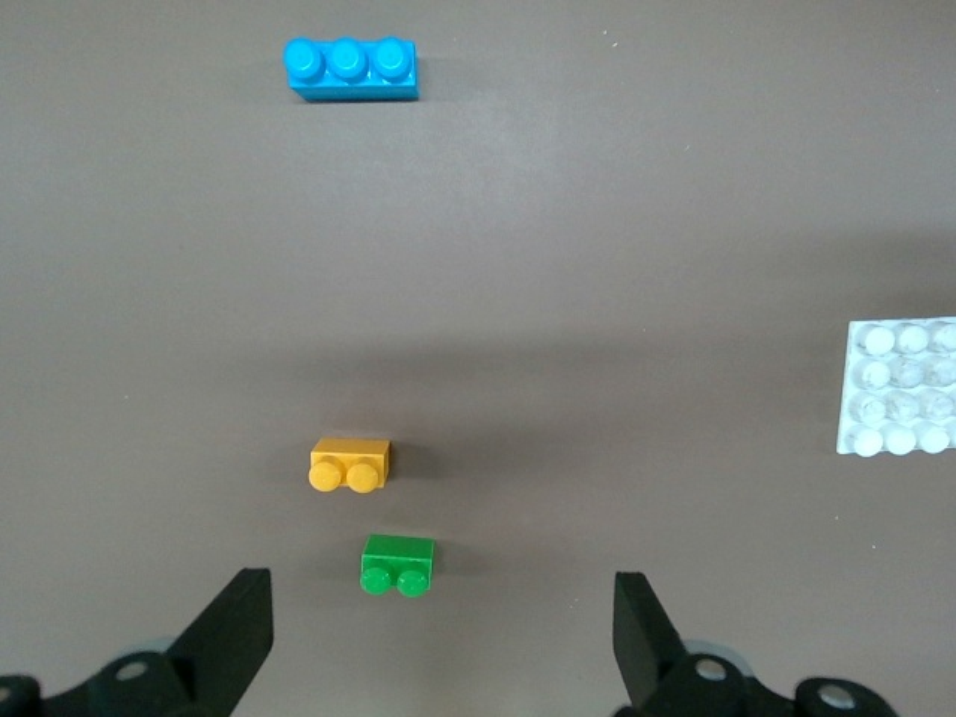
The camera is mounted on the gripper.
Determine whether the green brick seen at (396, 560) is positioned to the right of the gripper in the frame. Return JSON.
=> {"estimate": false}
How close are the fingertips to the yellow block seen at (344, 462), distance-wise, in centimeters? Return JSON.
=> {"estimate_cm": 34.7}
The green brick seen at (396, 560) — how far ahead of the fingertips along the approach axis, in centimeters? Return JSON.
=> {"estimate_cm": 33.8}
